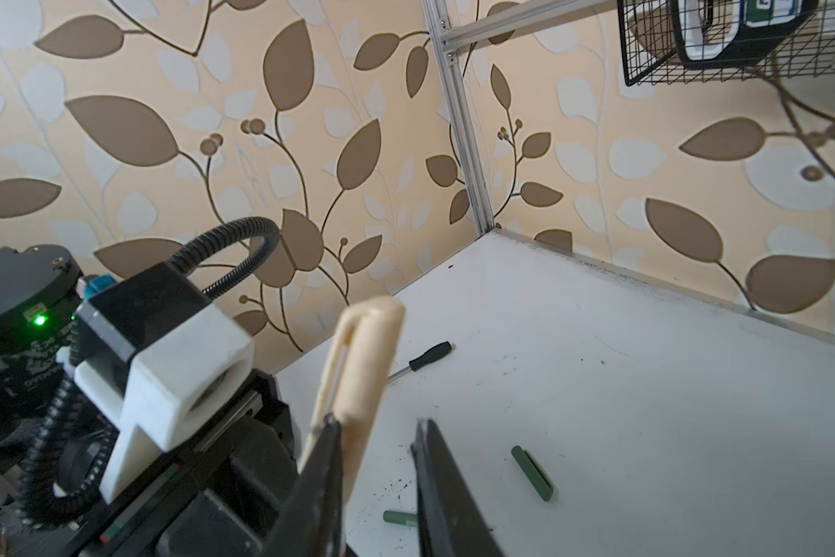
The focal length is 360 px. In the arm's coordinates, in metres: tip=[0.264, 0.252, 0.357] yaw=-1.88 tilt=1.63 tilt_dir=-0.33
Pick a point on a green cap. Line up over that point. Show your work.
Green cap: at (532, 474)
Where the gripper would land: (375, 441)
Error right in the picture ≈ 0.071 m
Error up in the picture ≈ 0.202 m (measured parallel to the ground, though from here the point appears below the landing spot)
Picture right, in the arm's axes = (cos(yaw), sin(yaw)) = (cos(-1.88), sin(-1.88)) = (-0.304, -0.953)
Picture up, in the arm's axes = (-sin(yaw), cos(yaw)) = (0.953, -0.304)
Move = error right · picture right + error up · picture up = 0.071 · (-0.304, -0.953) + 0.202 · (0.953, -0.304) = (0.171, -0.129) m
Goal = tip + move = (0.264, 0.252) + (0.171, -0.129) = (0.435, 0.123) m
Length of the move = √(0.171² + (-0.129)²) = 0.214 m
Already lined up (within 0.02 m)? 0.214 ≥ 0.02, so no
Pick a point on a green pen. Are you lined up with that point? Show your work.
Green pen: at (399, 517)
Where the gripper would land: (375, 441)
Error right in the picture ≈ -0.083 m (measured parallel to the ground, though from here the point appears right of the landing spot)
Error up in the picture ≈ 0.195 m (measured parallel to the ground, though from here the point appears below the landing spot)
Picture right, in the arm's axes = (cos(yaw), sin(yaw)) = (cos(-1.88), sin(-1.88)) = (-0.304, -0.953)
Picture up, in the arm's axes = (-sin(yaw), cos(yaw)) = (0.953, -0.304)
Move = error right · picture right + error up · picture up = -0.083 · (-0.304, -0.953) + 0.195 · (0.953, -0.304) = (0.211, 0.020) m
Goal = tip + move = (0.264, 0.252) + (0.211, 0.020) = (0.475, 0.272) m
Length of the move = √(0.211² + 0.020²) = 0.212 m
Lined up (within 0.02 m)? 0.212 ≥ 0.02, so no
